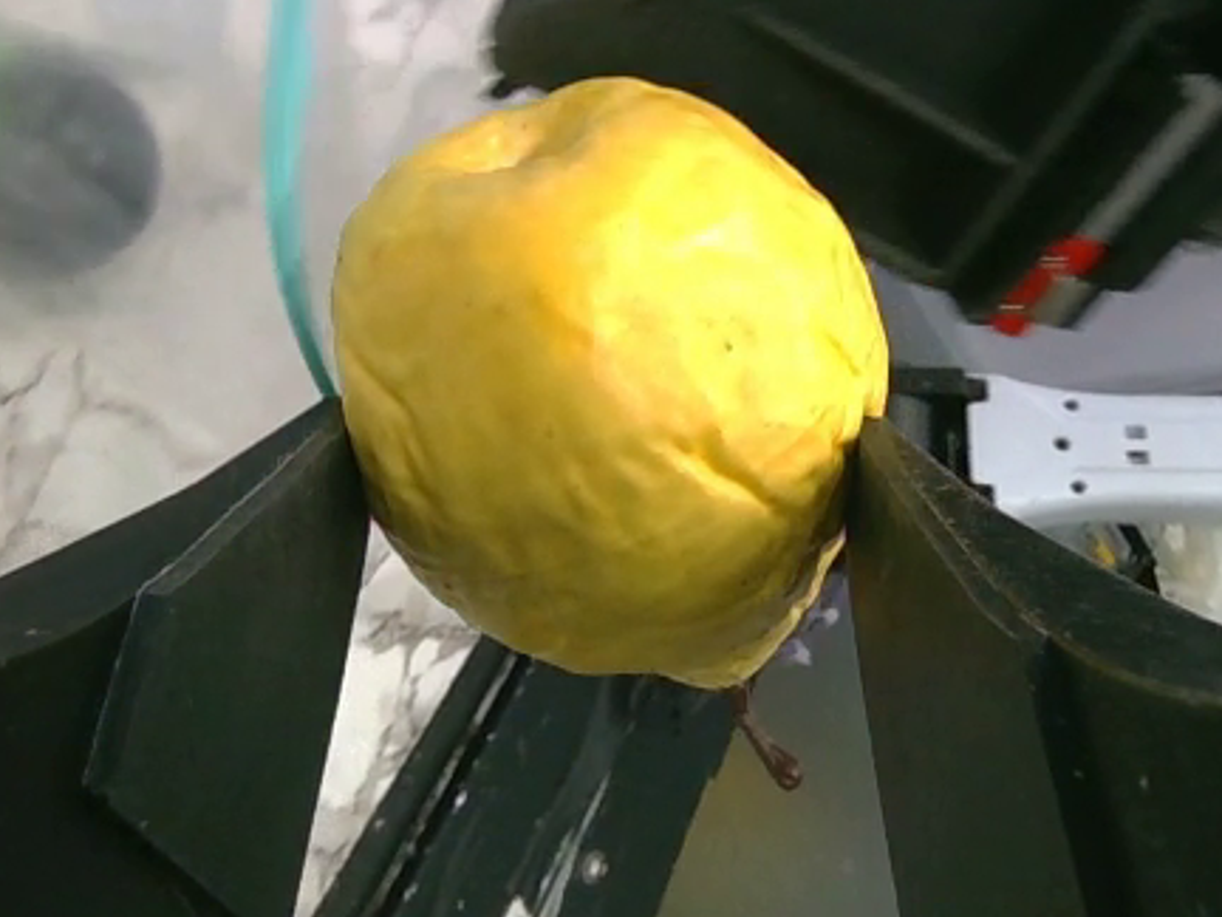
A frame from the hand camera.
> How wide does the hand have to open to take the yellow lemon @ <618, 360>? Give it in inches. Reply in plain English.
The yellow lemon @ <618, 360> is approximately 2.5 in in width.
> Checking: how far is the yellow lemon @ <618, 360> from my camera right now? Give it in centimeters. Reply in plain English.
From where the picture was taken, the yellow lemon @ <618, 360> is about 11.6 cm away.
